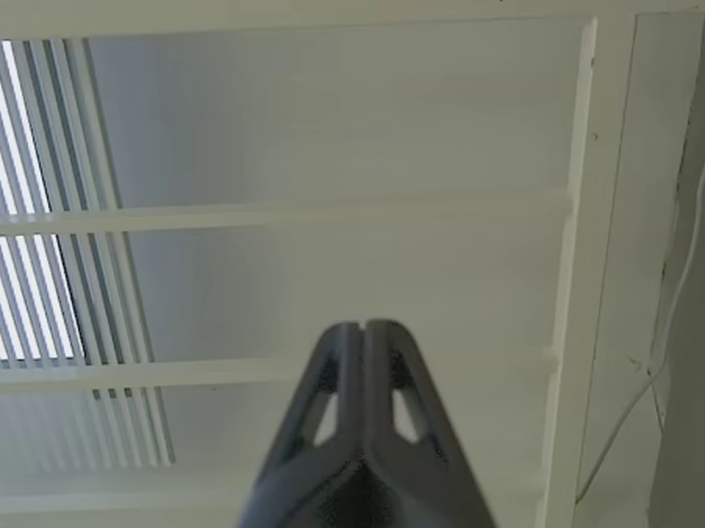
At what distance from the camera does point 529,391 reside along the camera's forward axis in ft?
3.09

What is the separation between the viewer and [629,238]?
3.179 feet

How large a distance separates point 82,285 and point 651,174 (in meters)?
0.72

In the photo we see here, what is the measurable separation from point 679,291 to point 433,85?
1.237ft

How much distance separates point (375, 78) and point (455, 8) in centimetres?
26.5

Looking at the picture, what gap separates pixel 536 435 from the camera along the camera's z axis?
38.19 inches

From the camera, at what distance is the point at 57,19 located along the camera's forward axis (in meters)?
0.67

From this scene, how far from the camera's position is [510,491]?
3.364 feet

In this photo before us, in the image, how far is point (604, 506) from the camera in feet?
3.75

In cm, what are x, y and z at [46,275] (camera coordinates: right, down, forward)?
(-39.1, 1.5, 96.9)

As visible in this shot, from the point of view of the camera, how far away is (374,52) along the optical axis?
3.051ft

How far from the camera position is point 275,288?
1.05 metres

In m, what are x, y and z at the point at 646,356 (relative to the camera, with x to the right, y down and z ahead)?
(0.362, 0.115, 0.946)

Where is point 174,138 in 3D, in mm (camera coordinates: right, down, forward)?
(-224, -158, 962)

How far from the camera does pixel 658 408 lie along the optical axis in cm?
93.0
